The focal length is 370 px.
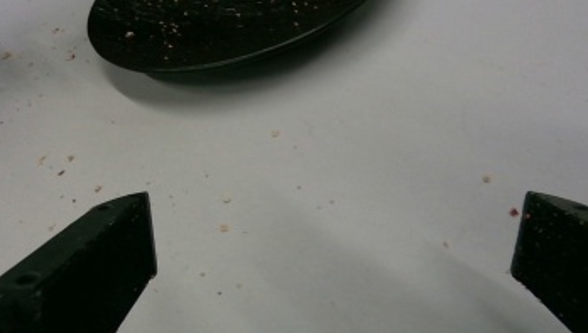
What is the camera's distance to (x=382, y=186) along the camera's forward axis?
143mm

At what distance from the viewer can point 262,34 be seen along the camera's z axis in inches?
7.83

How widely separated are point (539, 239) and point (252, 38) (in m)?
0.167

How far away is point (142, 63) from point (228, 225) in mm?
108

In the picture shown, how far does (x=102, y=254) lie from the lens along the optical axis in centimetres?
7.0

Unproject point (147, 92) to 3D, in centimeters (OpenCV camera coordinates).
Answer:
(-8.6, -4.4, 21.8)

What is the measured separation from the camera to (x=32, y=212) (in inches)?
7.09

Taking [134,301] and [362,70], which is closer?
[134,301]

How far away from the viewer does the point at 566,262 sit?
7.2cm

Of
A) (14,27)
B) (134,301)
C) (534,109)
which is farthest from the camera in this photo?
(14,27)

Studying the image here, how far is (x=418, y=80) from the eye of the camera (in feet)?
0.569

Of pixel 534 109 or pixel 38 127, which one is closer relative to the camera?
pixel 534 109

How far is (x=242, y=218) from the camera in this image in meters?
0.150

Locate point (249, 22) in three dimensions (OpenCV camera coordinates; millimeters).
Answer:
(-26, -85, 219)

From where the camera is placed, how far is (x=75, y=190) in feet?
0.598

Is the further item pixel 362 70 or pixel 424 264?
pixel 362 70

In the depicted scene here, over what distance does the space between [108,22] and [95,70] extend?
32 millimetres

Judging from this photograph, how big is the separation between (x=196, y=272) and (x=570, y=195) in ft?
0.447

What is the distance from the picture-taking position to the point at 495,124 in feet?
0.486

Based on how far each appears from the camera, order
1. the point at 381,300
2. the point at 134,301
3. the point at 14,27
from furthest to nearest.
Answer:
the point at 14,27 > the point at 381,300 > the point at 134,301

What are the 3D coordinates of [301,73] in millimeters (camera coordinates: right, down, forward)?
(4, -49, 196)

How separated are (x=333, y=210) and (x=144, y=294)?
7.9cm

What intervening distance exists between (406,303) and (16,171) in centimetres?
21.1
